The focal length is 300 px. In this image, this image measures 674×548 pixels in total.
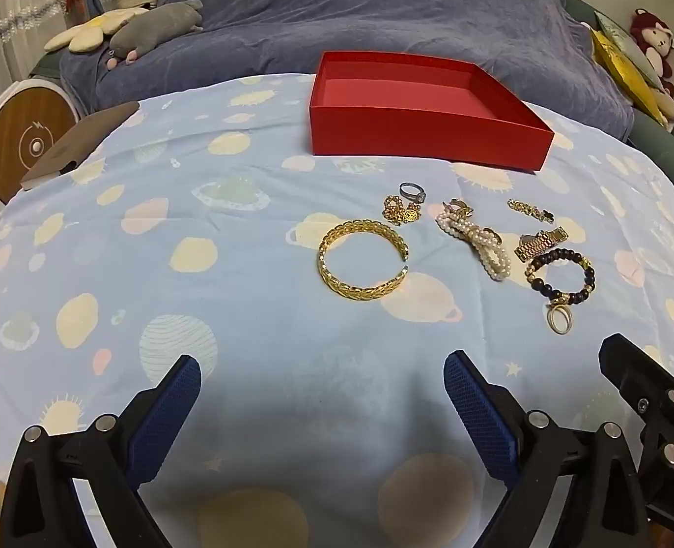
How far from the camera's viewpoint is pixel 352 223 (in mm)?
203

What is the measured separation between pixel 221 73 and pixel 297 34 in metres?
0.258

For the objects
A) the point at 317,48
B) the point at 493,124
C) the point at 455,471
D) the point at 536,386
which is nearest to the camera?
the point at 455,471

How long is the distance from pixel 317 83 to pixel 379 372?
28.8cm

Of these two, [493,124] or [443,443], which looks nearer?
[443,443]

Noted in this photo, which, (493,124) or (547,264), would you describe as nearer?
(547,264)

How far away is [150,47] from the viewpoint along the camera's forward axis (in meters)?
0.722

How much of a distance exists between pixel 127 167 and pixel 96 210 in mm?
71

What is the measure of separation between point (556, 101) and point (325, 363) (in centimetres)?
109.3

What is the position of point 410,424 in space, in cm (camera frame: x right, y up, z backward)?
(3.5, -7.1, -12.9)

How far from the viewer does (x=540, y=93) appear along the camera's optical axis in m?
0.682

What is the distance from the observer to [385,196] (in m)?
0.227

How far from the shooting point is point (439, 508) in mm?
102

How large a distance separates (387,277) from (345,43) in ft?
2.703

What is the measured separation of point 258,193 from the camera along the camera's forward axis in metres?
0.229

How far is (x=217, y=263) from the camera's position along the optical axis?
18.6 centimetres

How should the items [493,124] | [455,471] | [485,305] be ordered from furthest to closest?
[493,124]
[485,305]
[455,471]

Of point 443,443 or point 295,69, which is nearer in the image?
point 443,443

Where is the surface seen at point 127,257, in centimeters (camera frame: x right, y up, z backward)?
(-15.8, 1.2, -19.0)

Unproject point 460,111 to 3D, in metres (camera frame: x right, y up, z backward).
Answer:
(0.163, 0.212, -0.335)

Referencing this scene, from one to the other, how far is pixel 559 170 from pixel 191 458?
42.1 cm

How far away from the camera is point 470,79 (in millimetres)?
376

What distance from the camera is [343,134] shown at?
0.798ft
